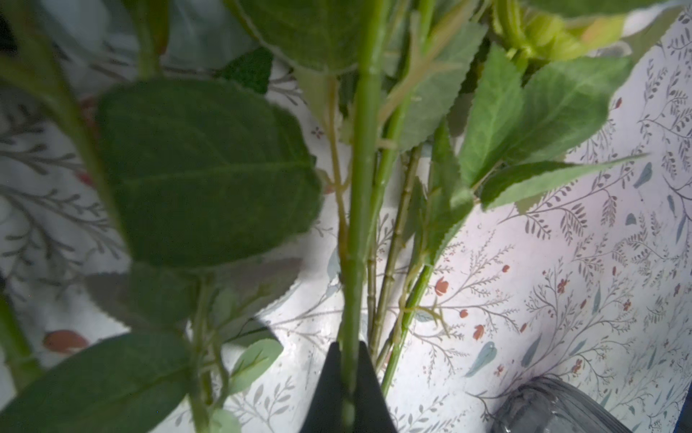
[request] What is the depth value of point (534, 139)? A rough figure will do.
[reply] I'd estimate 11 centimeters.
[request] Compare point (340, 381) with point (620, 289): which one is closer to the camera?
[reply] Point (340, 381) is closer.
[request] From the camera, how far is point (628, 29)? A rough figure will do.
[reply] Roughly 9 centimeters.
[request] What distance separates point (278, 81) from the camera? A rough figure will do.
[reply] 10 centimeters or so.
